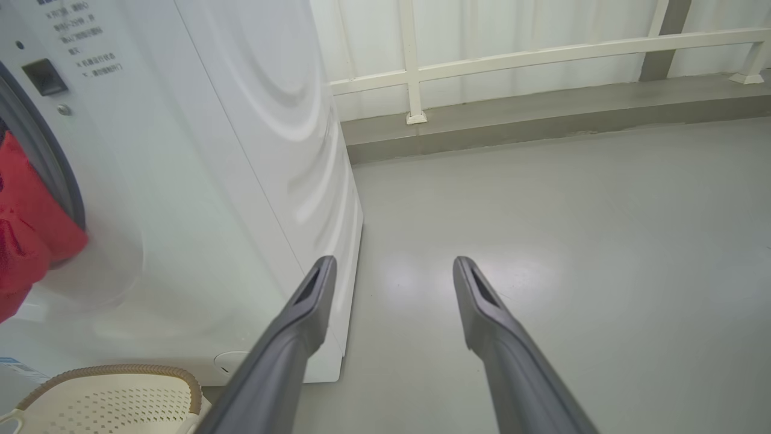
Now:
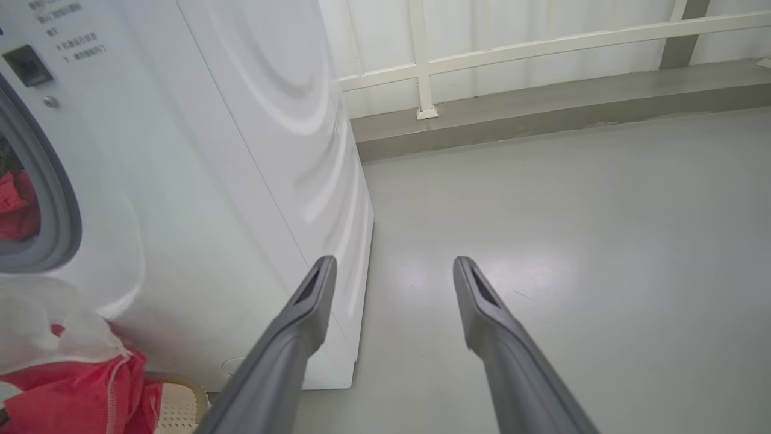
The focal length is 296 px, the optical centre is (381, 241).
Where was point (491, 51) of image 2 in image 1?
[479, 60]
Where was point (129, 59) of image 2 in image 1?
[143, 77]
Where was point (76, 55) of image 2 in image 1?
[94, 72]
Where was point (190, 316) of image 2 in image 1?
[186, 310]
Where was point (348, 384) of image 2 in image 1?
[335, 378]
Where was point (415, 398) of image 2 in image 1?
[400, 391]
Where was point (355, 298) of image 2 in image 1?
[343, 296]
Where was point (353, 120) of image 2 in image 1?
[344, 123]
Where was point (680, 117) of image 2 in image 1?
[656, 128]
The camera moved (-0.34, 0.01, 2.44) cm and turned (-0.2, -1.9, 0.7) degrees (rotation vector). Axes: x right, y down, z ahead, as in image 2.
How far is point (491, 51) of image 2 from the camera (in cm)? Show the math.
Same point in image 1: (479, 60)
Lens distortion: small
Corrected for the turn = (479, 60) rotated by (0.2, 1.9, -0.7) degrees = (488, 55)
Parallax in y = 55 − 51 = 4 px, too small to triangulate
Depth ≈ 92.2 cm
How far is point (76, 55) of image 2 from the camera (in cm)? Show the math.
Same point in image 1: (94, 72)
Lens distortion: too large to triangulate
Depth ≈ 15.3 cm
